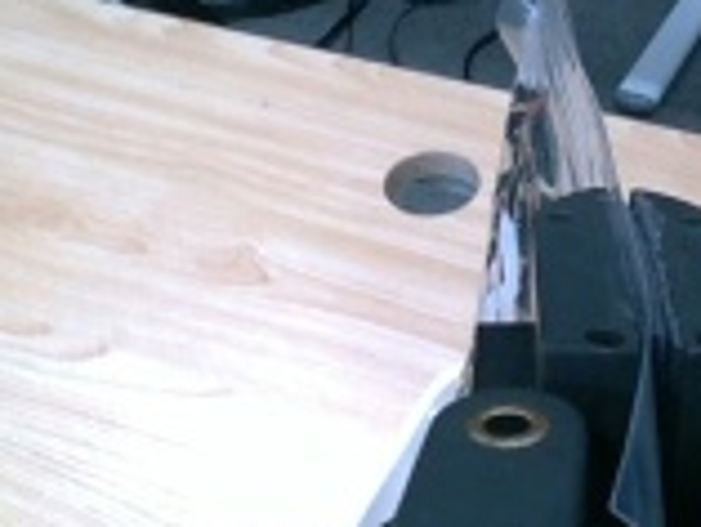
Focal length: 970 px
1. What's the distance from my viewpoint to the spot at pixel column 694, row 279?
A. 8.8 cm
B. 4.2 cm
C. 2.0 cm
A
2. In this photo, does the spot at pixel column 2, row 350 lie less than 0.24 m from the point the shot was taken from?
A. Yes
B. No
B
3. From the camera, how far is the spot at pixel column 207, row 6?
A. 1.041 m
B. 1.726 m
B
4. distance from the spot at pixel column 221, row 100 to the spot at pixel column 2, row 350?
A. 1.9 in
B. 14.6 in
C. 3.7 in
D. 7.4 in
D
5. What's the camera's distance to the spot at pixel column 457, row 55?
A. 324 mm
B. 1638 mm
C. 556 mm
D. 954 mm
B
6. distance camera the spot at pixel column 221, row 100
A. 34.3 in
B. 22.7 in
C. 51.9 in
B
